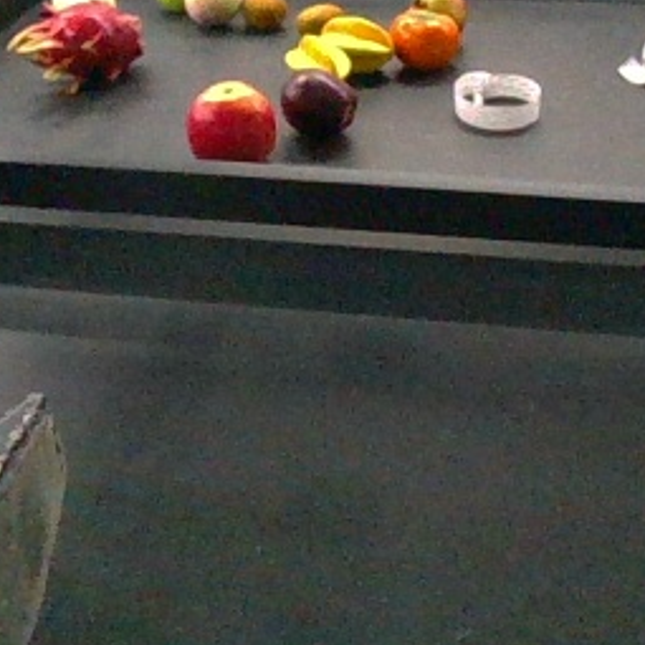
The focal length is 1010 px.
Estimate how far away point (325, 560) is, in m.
0.62
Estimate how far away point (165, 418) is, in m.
0.73
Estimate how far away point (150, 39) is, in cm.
141.9
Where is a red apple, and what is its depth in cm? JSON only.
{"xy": [228, 117], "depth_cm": 106.0}
